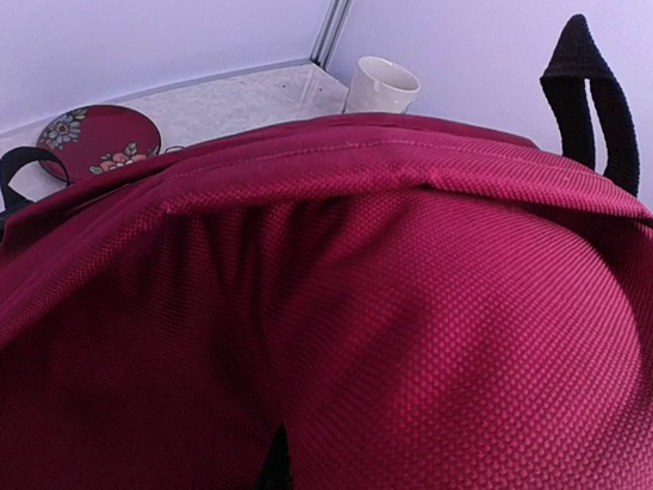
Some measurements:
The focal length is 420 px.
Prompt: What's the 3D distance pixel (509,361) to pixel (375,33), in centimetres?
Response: 81.9cm

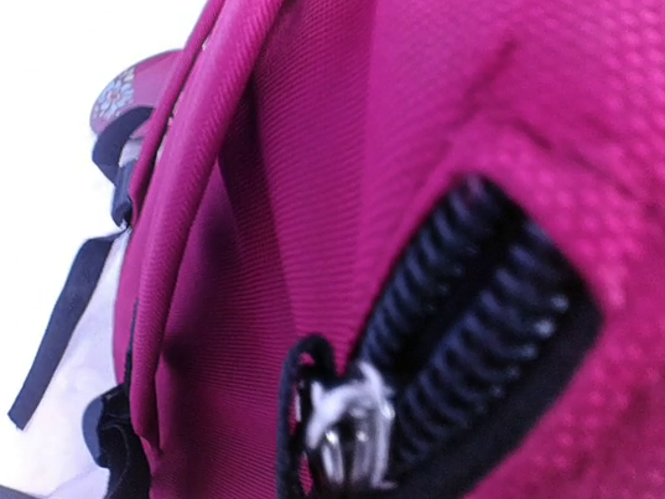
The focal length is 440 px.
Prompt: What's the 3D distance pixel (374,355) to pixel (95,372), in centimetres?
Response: 30.3cm

